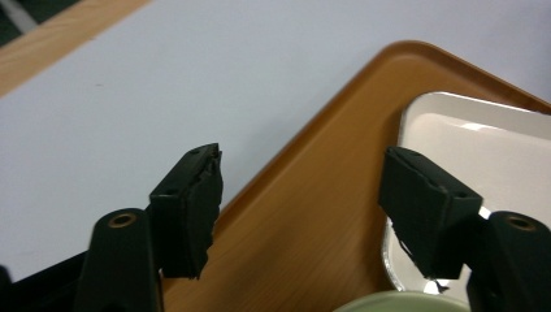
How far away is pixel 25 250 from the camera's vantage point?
19.4 centimetres

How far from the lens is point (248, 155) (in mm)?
219

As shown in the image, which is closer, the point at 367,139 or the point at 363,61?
the point at 367,139

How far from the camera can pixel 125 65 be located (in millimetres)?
266

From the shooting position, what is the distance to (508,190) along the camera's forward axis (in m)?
0.196

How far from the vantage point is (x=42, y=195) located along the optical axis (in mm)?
211

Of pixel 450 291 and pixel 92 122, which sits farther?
pixel 92 122

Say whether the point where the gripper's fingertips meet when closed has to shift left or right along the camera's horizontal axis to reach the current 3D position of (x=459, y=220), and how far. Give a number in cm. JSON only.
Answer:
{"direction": "right", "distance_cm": 3.6}

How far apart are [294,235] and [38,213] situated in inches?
7.39

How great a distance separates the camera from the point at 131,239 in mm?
63

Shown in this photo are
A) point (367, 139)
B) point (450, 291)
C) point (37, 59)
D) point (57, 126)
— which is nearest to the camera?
point (450, 291)

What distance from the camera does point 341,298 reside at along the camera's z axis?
170mm

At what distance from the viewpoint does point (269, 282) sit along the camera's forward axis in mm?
175

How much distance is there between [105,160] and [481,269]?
24.2 centimetres

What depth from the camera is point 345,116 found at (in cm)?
22.6

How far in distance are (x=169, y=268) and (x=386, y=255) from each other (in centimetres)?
14.8

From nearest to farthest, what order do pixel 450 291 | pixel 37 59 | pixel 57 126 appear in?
1. pixel 450 291
2. pixel 57 126
3. pixel 37 59

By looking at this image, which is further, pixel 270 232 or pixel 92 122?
pixel 92 122

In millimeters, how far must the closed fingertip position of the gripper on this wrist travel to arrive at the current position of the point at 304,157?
99

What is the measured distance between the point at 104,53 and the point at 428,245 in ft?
1.028

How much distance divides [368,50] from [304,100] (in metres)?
0.084

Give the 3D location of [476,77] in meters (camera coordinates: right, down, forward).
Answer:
(0.168, -0.066, 0.234)

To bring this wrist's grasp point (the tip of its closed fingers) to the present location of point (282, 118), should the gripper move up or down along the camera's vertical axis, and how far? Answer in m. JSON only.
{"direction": "up", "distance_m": 0.038}

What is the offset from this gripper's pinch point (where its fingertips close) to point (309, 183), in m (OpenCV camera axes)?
(0.015, 0.012, 0.089)

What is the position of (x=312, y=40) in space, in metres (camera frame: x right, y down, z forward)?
(0.035, -0.111, 0.270)

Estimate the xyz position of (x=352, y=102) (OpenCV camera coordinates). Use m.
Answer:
(0.063, -0.045, 0.232)

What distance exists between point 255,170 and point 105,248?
0.155 meters
